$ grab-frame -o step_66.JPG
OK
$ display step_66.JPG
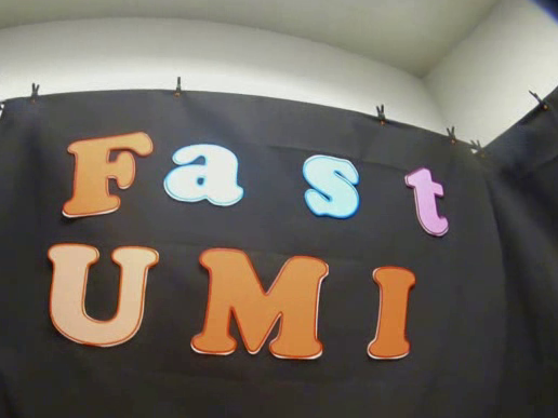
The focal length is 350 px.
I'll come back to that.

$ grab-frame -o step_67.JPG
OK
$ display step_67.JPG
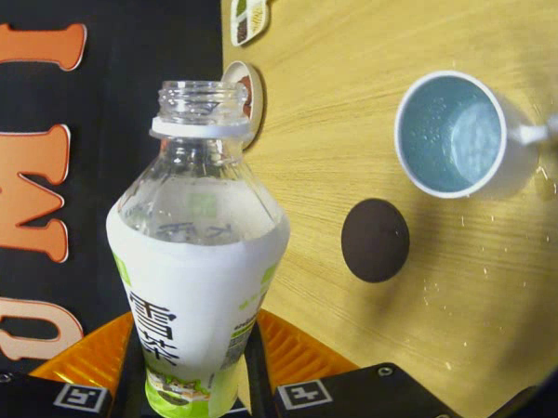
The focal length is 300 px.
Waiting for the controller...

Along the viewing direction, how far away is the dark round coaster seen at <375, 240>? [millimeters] 350 millimetres.
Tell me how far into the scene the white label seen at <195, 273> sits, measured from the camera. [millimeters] 76 millimetres.
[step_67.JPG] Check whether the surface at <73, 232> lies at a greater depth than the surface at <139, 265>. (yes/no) Yes.
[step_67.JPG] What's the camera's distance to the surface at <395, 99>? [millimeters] 311 millimetres.
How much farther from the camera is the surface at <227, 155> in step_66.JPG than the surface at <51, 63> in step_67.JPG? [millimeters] 591 millimetres.
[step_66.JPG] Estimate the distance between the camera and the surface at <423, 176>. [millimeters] 1340 millimetres.
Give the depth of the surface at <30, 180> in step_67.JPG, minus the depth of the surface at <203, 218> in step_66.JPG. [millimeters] -442 millimetres.
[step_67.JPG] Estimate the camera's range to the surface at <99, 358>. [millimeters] 87 millimetres.
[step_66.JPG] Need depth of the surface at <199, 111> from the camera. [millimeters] 1182 millimetres.
